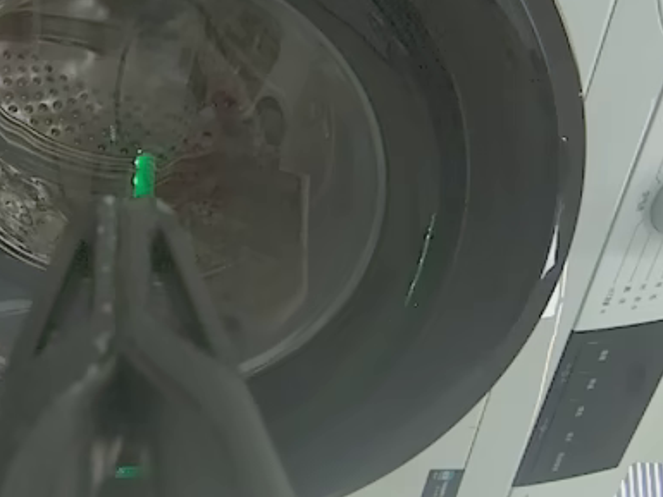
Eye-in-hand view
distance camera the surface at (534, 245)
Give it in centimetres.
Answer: 48.9
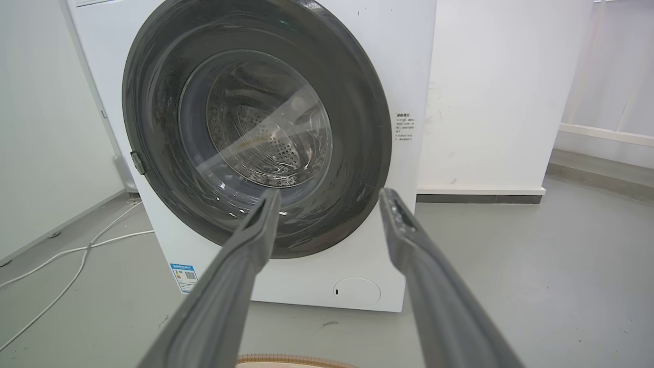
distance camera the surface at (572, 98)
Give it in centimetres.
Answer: 116.7
